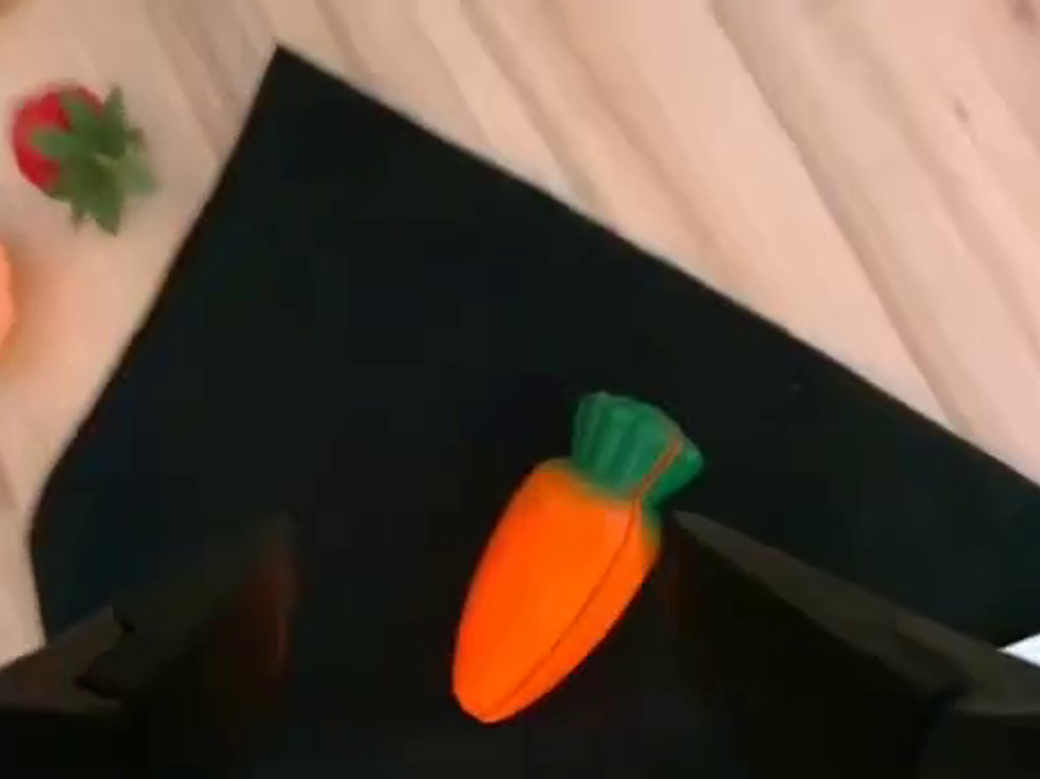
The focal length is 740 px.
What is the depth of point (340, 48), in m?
0.221
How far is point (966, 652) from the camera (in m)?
0.066
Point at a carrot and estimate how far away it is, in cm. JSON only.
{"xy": [570, 566], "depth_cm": 18.3}
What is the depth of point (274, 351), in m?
0.221
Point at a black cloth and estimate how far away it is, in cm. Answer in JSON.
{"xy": [378, 342], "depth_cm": 21.7}
